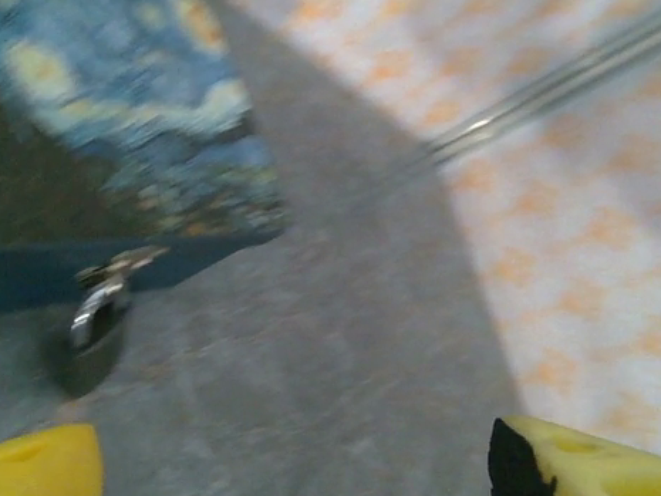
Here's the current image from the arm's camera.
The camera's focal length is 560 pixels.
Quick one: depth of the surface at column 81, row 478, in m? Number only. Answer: 0.083
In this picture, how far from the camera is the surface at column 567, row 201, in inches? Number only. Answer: 29.0
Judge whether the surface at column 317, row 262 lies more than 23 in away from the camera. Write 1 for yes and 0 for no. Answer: 0
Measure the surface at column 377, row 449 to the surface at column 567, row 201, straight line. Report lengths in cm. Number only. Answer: 49.2
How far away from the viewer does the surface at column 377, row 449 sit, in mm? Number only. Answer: 376
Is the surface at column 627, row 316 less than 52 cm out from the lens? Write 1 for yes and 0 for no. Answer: 0
